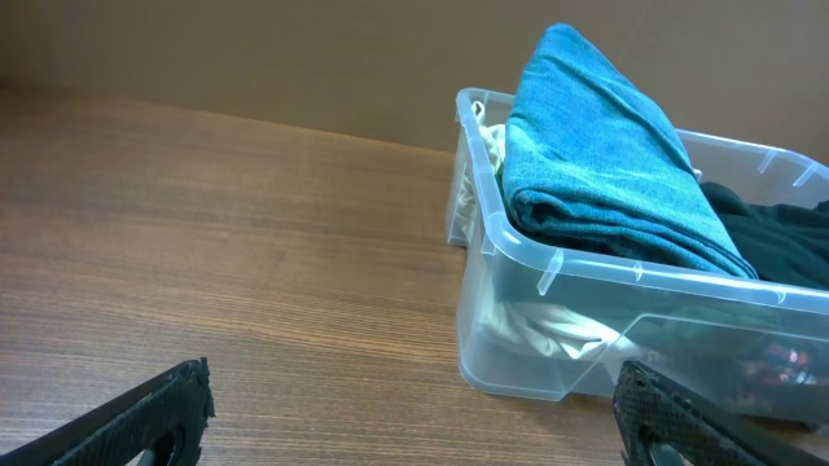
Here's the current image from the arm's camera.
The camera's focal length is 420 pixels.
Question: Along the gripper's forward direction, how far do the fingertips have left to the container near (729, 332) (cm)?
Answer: 12.3 cm

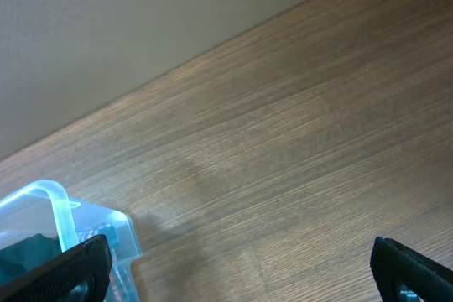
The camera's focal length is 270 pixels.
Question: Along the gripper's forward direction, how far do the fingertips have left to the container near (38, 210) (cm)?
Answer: 15.1 cm

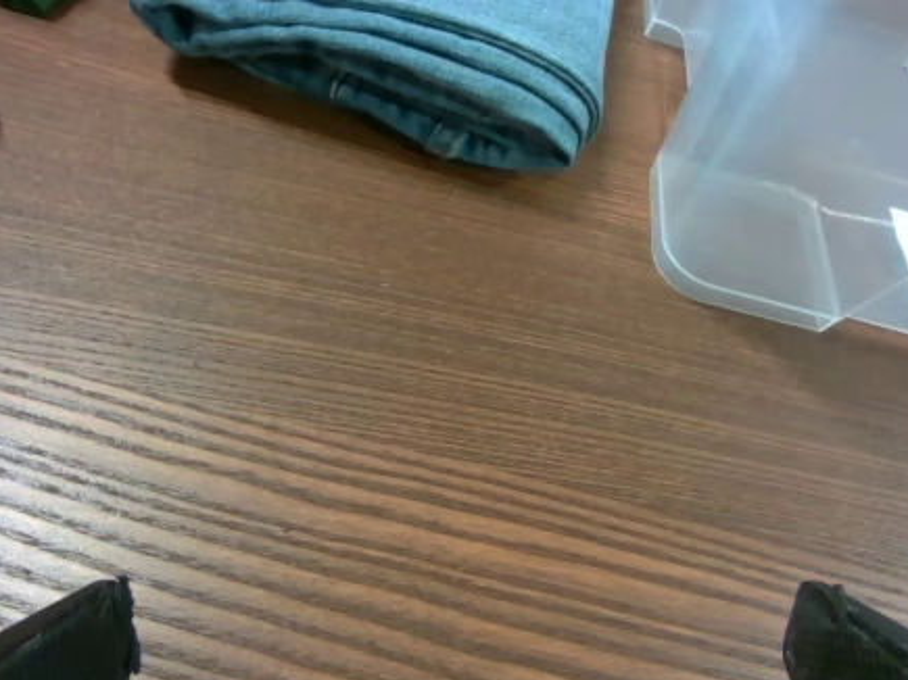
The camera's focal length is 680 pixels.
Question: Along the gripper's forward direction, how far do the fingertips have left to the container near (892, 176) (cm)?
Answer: 13.4 cm

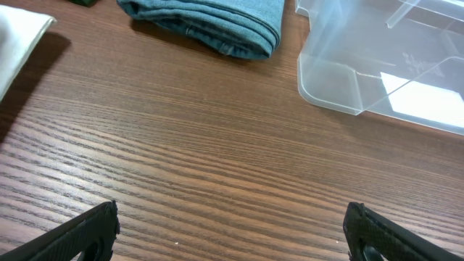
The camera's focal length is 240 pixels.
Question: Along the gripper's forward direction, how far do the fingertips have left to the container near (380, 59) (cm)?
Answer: 13.4 cm

